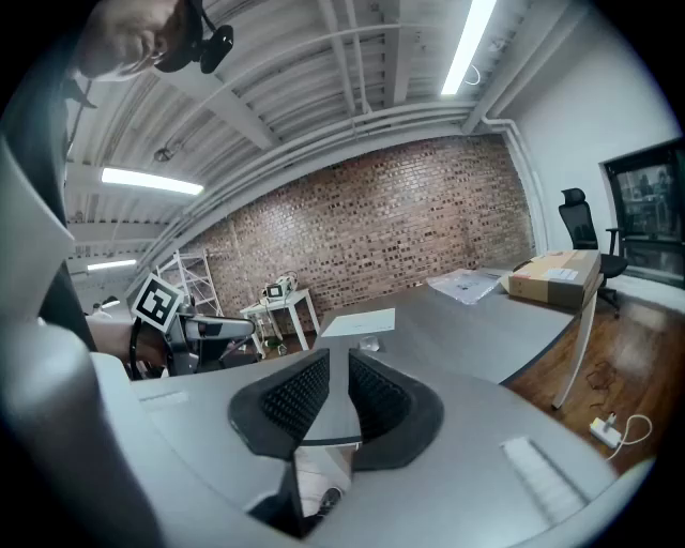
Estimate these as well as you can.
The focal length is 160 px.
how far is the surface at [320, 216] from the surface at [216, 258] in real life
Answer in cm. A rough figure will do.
219 cm.
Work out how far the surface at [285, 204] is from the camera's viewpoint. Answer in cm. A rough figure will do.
225 cm.
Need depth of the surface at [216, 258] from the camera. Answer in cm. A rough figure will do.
261 cm.
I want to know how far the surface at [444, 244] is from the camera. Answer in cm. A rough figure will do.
195 cm.
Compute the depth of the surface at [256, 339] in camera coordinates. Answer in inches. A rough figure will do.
79 in.
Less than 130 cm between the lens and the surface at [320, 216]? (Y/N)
N.
